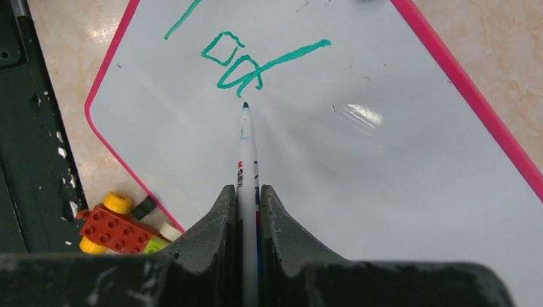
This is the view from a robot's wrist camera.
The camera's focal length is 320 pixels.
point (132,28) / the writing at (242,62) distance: 0.089 meters
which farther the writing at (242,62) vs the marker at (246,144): the writing
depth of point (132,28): 0.217 meters
